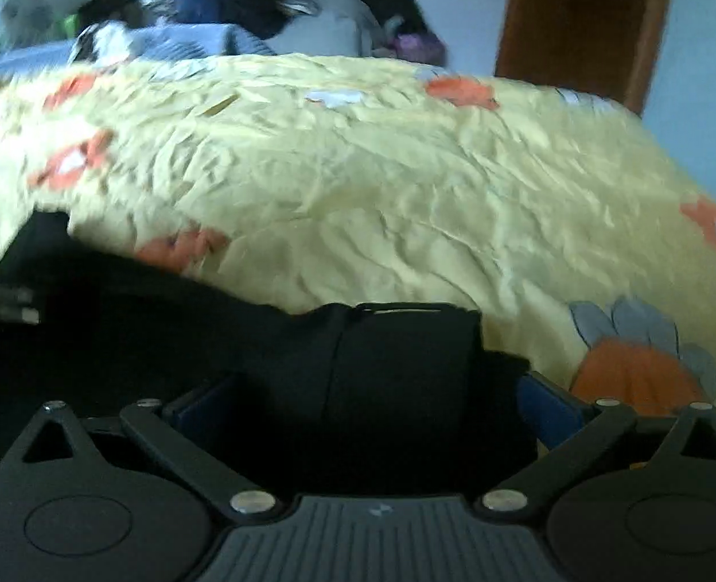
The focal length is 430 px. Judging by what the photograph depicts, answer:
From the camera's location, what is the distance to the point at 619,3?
5.236 feet

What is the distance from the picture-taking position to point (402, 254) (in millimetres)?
234

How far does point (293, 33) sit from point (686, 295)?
6.069 ft

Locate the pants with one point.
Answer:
[403,350]

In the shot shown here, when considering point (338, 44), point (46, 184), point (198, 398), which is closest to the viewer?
point (198, 398)

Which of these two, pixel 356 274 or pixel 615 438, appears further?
pixel 356 274

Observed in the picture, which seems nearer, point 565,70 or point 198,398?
point 198,398

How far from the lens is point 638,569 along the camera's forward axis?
0.037 m

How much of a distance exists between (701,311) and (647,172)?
0.205 metres

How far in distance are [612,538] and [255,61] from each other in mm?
670

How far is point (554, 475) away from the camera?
6.2cm

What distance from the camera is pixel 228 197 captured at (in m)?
0.274

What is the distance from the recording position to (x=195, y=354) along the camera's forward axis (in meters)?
0.152

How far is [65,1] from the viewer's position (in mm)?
1737

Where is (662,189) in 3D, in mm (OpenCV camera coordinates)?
(286, -94, 323)

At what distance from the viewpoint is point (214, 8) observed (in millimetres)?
1388

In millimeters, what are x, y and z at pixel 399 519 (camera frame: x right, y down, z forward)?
(5, 32, 54)

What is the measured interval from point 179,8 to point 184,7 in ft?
0.081
